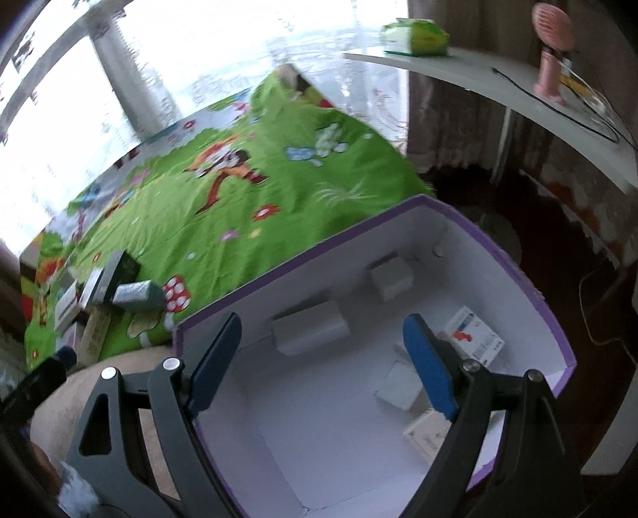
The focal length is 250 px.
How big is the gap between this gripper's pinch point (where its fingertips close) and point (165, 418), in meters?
0.096

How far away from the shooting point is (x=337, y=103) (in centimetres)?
68.0

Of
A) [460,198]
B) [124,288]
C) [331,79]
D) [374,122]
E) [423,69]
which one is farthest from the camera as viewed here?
[460,198]

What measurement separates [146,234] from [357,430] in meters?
0.413

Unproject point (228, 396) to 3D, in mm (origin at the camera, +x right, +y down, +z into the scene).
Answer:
(-106, 166, 224)

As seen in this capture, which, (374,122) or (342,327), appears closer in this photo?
(342,327)

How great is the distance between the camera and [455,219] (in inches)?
8.78

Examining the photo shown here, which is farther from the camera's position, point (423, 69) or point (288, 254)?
point (423, 69)

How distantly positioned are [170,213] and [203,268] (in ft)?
0.561

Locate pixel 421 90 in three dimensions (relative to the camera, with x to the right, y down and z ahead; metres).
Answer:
(0.361, -0.579, 0.710)

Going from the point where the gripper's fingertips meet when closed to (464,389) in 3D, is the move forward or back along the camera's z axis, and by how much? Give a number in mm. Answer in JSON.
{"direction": "back", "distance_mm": 70}

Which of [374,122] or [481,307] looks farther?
[374,122]

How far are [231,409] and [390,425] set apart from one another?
0.566ft

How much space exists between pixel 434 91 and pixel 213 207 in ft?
2.791

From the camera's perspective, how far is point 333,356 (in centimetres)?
26.8

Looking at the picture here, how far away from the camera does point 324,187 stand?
27.5 cm

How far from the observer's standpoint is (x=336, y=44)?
524mm

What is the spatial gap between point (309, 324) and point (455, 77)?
42.5 cm

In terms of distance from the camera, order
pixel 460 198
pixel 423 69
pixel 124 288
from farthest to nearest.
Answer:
pixel 460 198, pixel 423 69, pixel 124 288

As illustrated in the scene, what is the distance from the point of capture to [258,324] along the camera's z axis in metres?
0.269

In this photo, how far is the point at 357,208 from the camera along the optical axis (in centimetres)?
25.6

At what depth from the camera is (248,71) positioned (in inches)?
21.73

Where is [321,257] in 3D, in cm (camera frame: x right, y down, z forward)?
(-0.1, 0.9, 23.7)

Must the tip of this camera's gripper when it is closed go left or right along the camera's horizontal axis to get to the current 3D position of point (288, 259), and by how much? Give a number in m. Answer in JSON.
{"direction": "left", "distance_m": 0.032}

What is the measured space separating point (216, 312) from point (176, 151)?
0.524 m

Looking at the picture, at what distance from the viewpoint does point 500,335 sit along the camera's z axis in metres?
0.207

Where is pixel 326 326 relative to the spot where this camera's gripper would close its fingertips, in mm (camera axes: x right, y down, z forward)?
(3, 48, 128)
